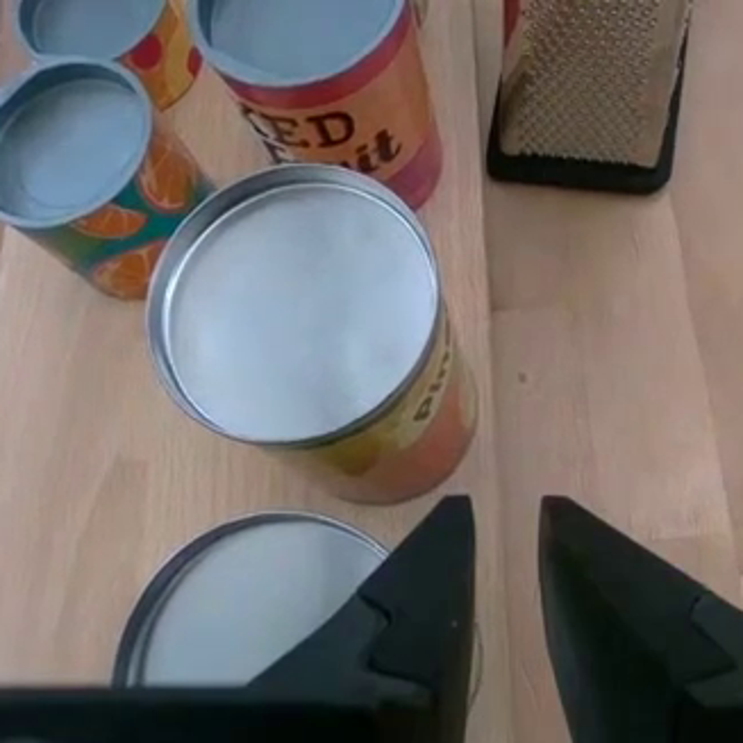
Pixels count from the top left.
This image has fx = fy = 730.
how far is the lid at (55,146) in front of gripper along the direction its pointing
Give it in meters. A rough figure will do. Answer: 0.16 m.
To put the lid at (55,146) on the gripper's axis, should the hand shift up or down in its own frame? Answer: Up.
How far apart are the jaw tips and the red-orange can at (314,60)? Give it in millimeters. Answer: 158 mm.
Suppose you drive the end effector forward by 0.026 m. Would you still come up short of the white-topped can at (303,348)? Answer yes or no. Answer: Yes.
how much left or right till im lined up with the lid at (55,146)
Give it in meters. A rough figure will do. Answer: Left 0.14 m.
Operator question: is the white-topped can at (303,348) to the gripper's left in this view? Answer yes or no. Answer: Yes.
